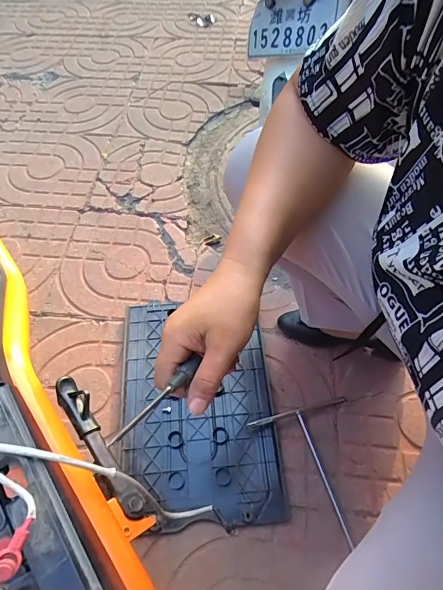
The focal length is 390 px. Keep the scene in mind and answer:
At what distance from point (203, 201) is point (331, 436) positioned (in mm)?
636

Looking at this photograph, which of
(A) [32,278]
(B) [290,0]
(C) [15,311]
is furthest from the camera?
(A) [32,278]

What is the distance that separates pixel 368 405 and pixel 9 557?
576 mm

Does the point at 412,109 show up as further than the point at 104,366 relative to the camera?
No

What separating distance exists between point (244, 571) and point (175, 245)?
2.051 feet

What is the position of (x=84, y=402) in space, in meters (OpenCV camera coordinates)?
(-0.182, 0.143, 0.524)

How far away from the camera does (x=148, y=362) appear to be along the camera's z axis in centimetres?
72.6

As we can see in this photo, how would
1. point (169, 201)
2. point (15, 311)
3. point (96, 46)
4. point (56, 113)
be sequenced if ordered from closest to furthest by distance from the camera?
point (15, 311)
point (169, 201)
point (56, 113)
point (96, 46)

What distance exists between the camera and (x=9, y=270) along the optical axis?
0.51m

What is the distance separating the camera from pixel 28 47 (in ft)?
4.41

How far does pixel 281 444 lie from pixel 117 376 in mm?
315

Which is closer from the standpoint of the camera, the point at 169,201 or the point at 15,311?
the point at 15,311

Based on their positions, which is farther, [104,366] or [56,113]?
[56,113]

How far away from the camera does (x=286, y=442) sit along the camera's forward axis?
646 millimetres

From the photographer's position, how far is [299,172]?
35.9cm

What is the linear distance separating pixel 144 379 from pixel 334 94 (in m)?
0.55

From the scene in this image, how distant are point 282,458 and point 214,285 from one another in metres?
0.42

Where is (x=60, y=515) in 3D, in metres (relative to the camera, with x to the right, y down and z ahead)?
(-0.127, 0.174, 0.311)

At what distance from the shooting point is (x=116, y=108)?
1.17 metres

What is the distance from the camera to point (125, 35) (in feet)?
4.44

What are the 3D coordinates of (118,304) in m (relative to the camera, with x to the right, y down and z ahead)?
(-0.212, 0.020, 0.808)

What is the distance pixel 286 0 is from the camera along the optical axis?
0.65 meters

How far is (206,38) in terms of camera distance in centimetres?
132.6
